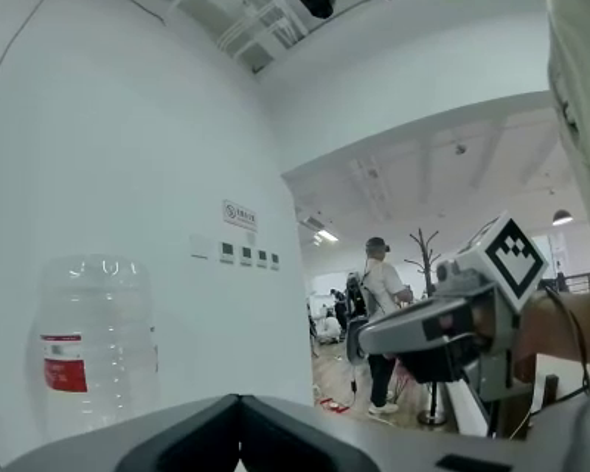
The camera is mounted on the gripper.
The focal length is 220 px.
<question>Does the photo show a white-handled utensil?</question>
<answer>no</answer>
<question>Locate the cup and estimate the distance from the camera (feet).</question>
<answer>The camera can't see the cup from here.</answer>
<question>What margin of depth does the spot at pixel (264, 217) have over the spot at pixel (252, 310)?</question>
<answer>by 1.1 ft</answer>
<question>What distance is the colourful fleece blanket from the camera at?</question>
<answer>I can't see the colourful fleece blanket here.</answer>
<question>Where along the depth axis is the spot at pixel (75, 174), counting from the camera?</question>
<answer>Somewhere near 1.5 ft.</answer>
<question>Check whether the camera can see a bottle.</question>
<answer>yes</answer>
